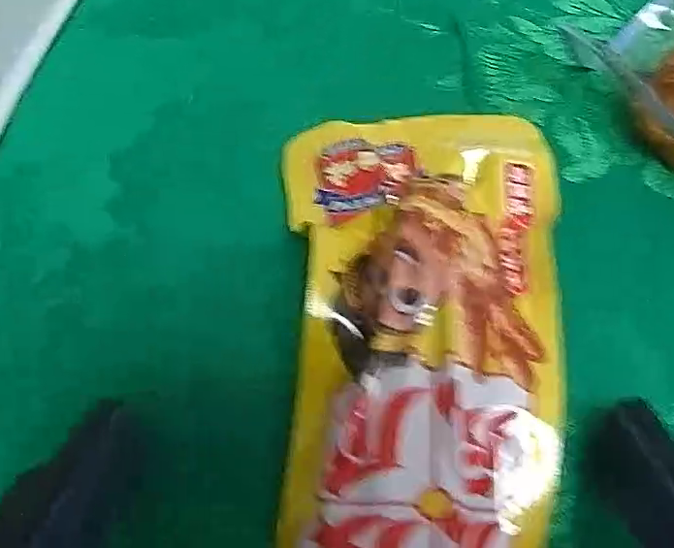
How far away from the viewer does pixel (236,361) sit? It's 0.125 meters away.
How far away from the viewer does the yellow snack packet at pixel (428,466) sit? It's 0.094 meters away.
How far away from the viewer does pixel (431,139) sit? It's 0.140 meters away.
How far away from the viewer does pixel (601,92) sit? It's 0.161 meters away.
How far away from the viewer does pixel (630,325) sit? It's 0.123 meters away.
